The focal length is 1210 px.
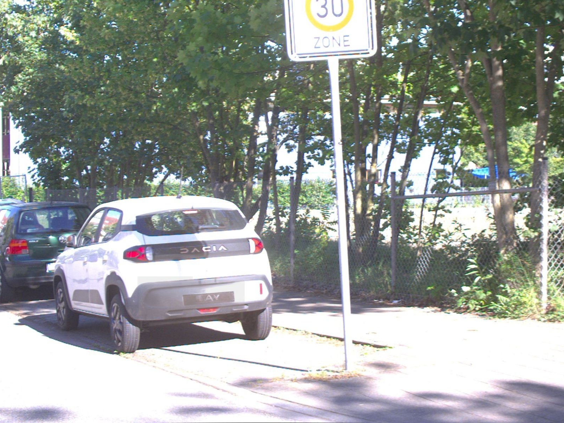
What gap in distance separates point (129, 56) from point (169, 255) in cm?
1326

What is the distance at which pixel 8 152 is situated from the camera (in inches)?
2881

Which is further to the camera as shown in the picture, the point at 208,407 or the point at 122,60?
the point at 122,60

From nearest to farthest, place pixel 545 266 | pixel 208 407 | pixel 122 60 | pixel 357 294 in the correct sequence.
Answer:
pixel 208 407, pixel 545 266, pixel 357 294, pixel 122 60

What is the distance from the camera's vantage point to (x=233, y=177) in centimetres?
2246

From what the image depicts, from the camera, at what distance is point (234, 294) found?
11709 mm

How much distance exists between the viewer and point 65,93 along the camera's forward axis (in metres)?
28.1

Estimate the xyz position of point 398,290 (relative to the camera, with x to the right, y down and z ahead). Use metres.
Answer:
(1.46, 0.98, 15.16)

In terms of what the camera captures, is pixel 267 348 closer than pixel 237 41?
Yes

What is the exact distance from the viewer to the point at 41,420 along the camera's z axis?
8.16 m

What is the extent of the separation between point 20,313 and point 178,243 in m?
5.54

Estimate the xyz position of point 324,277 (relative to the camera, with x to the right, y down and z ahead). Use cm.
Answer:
(60, 95, 1733)

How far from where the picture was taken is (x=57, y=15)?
30983 millimetres

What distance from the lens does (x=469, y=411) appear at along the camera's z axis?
8052 mm

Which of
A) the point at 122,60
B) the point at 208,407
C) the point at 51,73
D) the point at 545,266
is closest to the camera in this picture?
the point at 208,407

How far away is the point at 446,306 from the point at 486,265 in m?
0.90

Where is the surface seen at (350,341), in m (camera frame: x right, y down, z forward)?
(0.66, 1.23, 11.58)

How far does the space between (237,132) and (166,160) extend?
6.20 metres

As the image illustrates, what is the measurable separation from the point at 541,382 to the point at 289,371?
2.19 metres

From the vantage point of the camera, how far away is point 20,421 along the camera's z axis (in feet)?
26.8

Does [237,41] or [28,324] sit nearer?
[28,324]

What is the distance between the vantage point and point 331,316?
1371 cm

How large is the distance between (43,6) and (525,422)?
23584 mm
